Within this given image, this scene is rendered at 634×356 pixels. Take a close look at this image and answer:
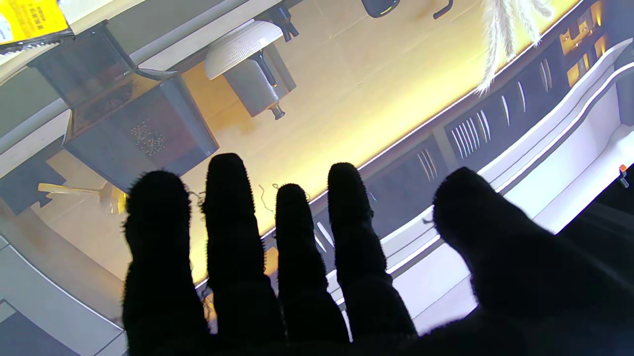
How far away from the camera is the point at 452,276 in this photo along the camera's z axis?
2.297 feet

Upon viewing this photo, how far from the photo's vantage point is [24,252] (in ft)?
1.409

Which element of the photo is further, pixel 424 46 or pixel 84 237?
pixel 424 46

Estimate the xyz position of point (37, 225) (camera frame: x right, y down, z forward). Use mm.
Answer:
(-441, 77, 426)

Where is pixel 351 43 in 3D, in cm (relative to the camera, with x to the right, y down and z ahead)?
(7.5, -25.9, 52.2)

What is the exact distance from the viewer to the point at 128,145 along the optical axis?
440 mm

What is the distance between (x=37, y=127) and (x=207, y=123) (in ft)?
0.797

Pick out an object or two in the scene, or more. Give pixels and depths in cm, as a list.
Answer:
- yellow wrapper (27, 19): 15.8 cm

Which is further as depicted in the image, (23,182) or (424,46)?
(424,46)

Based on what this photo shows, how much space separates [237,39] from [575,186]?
1092 millimetres

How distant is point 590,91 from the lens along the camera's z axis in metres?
0.823

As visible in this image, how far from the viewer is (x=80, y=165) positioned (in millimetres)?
424

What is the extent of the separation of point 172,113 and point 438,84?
551 mm

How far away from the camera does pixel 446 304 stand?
2.234 feet

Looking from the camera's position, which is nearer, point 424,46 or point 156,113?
point 156,113

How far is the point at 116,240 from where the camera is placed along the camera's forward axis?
46.9cm

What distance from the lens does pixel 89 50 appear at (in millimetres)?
399

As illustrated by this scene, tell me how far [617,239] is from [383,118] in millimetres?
2611
